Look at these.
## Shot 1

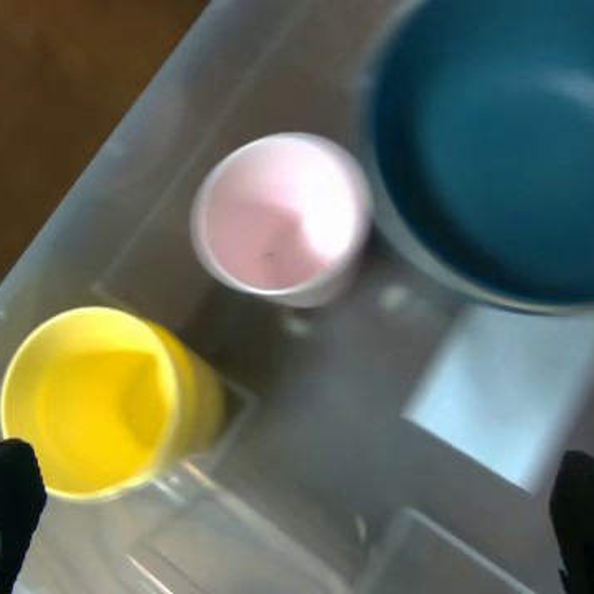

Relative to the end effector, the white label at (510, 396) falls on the right.
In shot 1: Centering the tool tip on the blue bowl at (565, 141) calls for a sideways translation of 15.0 cm to the right.
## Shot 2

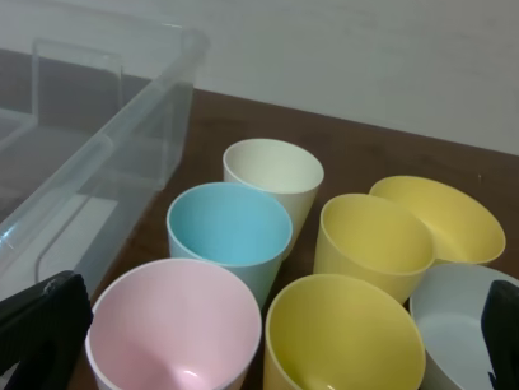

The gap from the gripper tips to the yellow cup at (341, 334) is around 16.3 cm.
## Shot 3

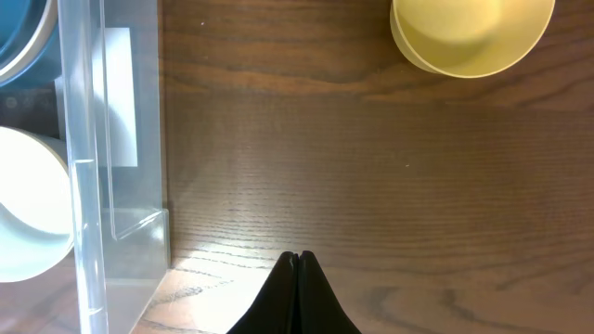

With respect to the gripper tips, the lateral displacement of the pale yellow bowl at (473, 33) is 15.8 cm to the right.
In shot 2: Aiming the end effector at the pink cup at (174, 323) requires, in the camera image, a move down.
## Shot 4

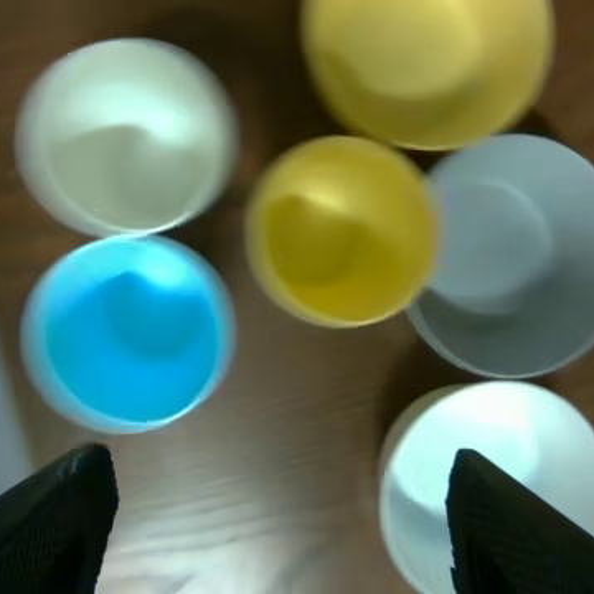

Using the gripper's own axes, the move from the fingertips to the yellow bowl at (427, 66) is 8.5 cm to the right, 6.3 cm up and 25.6 cm forward.
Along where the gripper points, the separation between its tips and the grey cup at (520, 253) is 22.1 cm.
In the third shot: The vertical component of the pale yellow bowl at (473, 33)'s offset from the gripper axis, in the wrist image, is 6.8 cm up.
